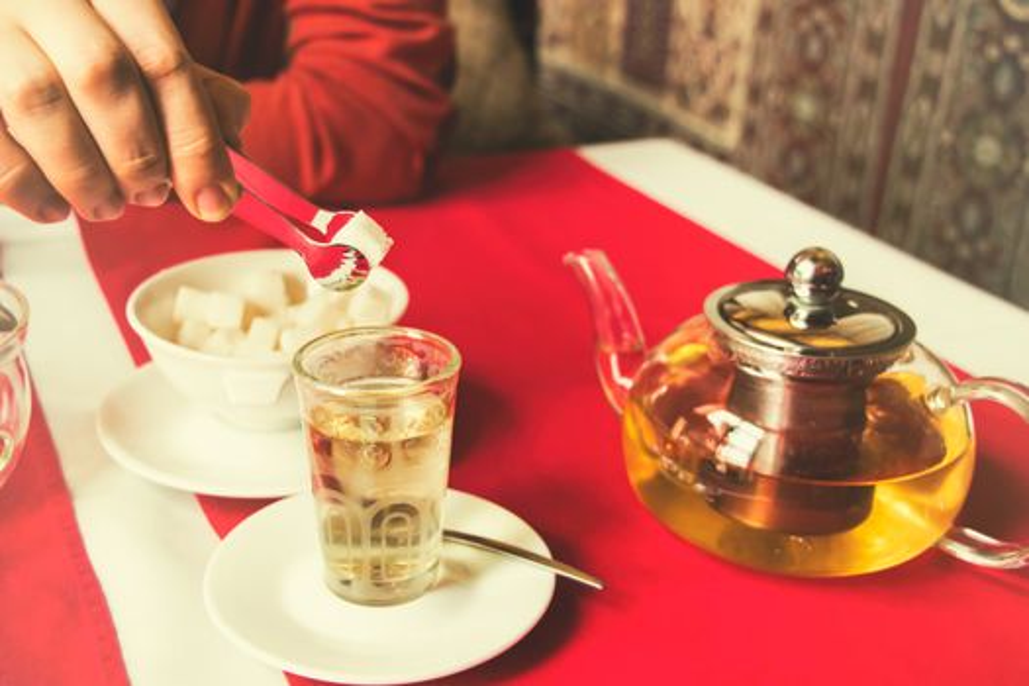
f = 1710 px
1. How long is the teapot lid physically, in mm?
79
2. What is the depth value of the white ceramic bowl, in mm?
708
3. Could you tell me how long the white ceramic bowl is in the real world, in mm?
110
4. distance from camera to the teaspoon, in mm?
640
